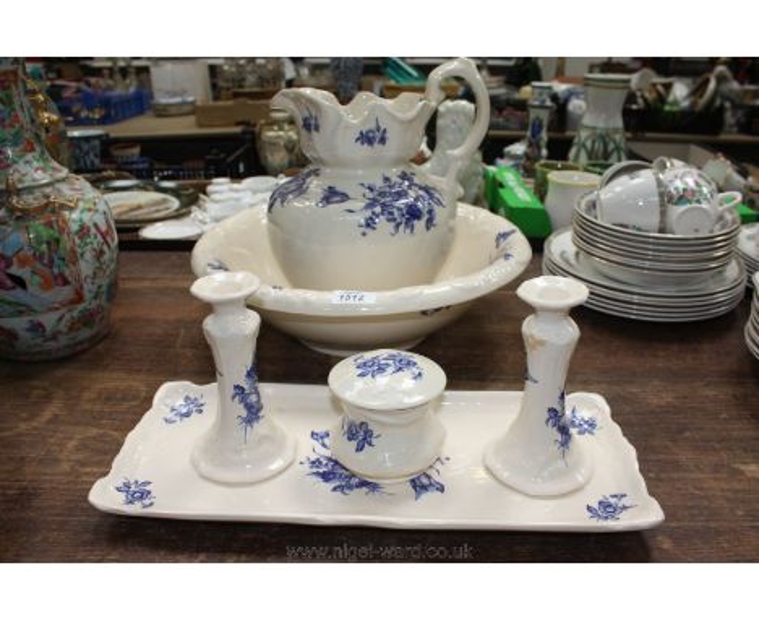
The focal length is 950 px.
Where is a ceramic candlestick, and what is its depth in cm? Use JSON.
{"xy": [544, 398], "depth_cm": 75.9}
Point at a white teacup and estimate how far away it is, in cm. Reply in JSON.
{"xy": [699, 215], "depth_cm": 98.4}
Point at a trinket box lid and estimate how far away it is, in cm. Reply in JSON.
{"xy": [386, 380], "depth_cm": 74.0}
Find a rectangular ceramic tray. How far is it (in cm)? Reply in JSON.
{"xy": [357, 499], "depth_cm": 74.7}
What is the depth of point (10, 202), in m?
0.885
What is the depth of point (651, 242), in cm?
97.8
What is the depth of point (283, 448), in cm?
79.0
